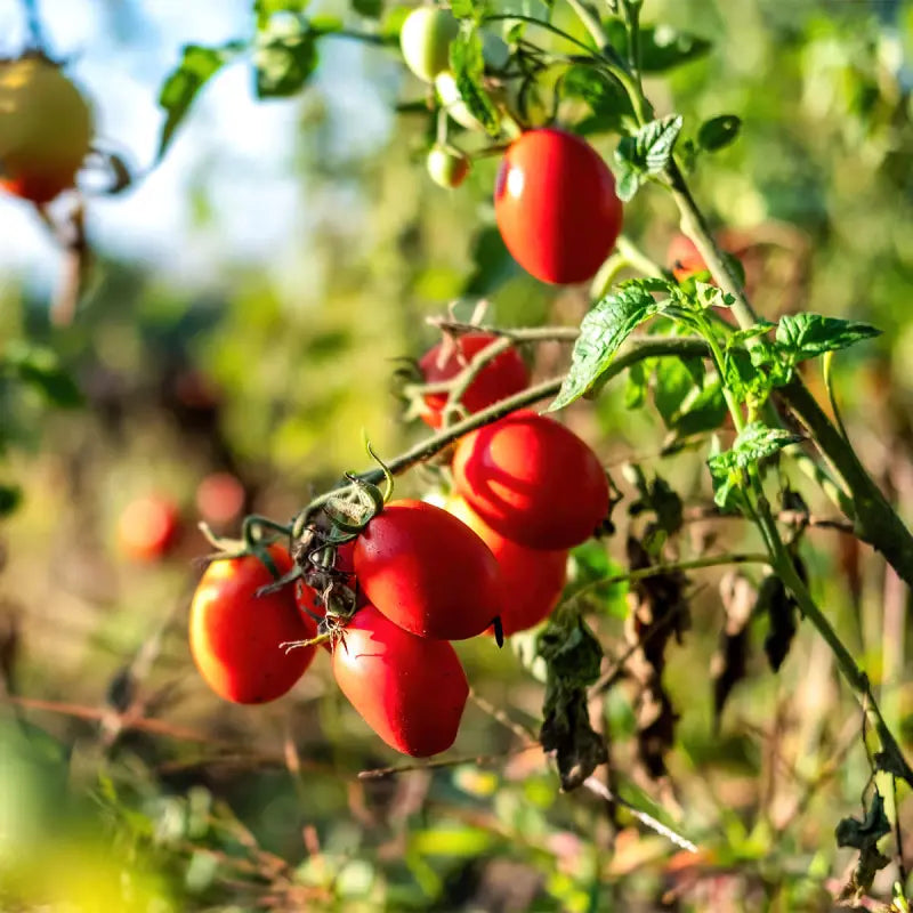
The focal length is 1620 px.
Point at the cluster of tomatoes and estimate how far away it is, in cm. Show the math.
Location: (409, 568)
Opposite edges: (227, 699), (580, 442)
Size in pixels = sqrt((580 - 227)^2 + (699 - 442)^2) = 437 px
True size ≈ 15.8 cm
Distance = focal length * true size / size in pixels = 1620 * 15.8 / 437 = 58.6 cm
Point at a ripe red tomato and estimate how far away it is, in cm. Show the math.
Location: (532, 481)
Opposite edges: (459, 441), (602, 518)
Size in pixels = sqrt((602 - 459)^2 + (518 - 441)^2) = 162 px
True size ≈ 5.9 cm
Distance = focal length * true size / size in pixels = 1620 * 5.9 / 162 = 59.0 cm
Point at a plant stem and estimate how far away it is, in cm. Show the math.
Location: (520, 402)
Opposite edges: (305, 508), (702, 340)
Size in pixels = sqrt((702 - 305)^2 + (508 - 340)^2) = 431 px
True size ≈ 15.5 cm
Distance = focal length * true size / size in pixels = 1620 * 15.5 / 431 = 58.3 cm
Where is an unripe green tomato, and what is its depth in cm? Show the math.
Location: (428, 40)
Opposite edges: (421, 79), (434, 7)
Size in pixels = sqrt((434 - 421)^2 + (79 - 7)^2) = 73 px
True size ≈ 2.8 cm
Distance = focal length * true size / size in pixels = 1620 * 2.8 / 73 = 62.1 cm
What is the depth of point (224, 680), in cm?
60.9
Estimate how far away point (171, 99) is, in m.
0.723
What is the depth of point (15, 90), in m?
0.743
